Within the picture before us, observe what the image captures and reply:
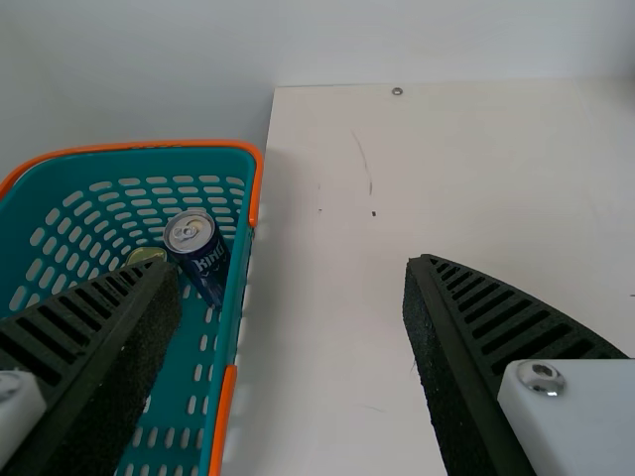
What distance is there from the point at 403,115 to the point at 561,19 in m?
0.211

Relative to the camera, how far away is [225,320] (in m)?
0.290

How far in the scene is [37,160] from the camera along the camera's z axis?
1.388ft

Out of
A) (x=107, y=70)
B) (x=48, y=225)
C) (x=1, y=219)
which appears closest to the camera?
(x=1, y=219)

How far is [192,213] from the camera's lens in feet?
1.372

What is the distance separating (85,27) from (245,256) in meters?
0.386

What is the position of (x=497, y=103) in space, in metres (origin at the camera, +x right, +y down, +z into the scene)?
(0.234, -0.167, 0.500)

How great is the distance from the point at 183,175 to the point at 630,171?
0.513m

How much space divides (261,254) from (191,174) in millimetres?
147

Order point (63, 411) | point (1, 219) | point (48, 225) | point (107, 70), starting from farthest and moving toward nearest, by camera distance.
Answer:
point (107, 70)
point (48, 225)
point (1, 219)
point (63, 411)

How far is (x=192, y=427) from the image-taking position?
0.441 meters

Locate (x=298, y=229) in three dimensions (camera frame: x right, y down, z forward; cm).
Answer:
(-2.1, -0.3, 41.3)

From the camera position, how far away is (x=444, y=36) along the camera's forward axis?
1.572ft

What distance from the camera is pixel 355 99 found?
1.707 feet

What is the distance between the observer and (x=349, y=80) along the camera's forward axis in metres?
0.534

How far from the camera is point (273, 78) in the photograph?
1.756ft

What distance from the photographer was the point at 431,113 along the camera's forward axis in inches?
19.59

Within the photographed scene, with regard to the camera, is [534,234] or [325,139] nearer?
[534,234]

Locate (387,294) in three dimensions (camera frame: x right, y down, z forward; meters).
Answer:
(0.066, 0.059, 0.367)

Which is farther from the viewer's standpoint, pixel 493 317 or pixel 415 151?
pixel 415 151

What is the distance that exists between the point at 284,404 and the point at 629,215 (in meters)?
0.393

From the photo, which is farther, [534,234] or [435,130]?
[435,130]

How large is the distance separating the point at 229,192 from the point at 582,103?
1.518ft
